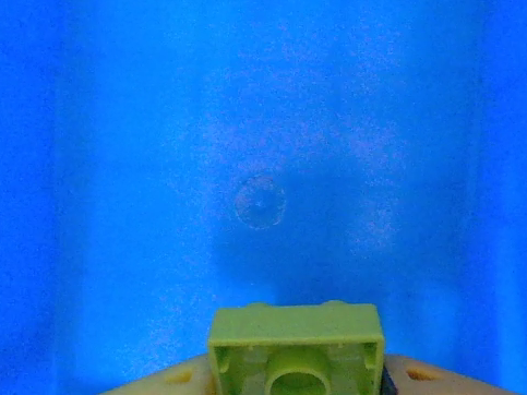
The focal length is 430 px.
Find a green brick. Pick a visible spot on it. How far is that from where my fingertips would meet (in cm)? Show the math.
Where the fingertips would meet: pixel (300, 379), depth ~ 9.3 cm
Green brick: pixel (297, 369), depth ~ 7.4 cm
Forward = object depth - fingertip depth = 7.4 - 9.3 = -1.9 cm
Right of the fingertips ~ -0.1 cm
Down from the fingertips ~ -0.9 cm
Total distance = sqrt(forward**2 + right**2 + down**2) = sqrt((-1.9)**2 + (-0.1)**2 + (-0.9)**2) = 2.1 cm
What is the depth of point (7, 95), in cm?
11.2
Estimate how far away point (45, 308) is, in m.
0.13
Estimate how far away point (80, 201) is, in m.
0.13
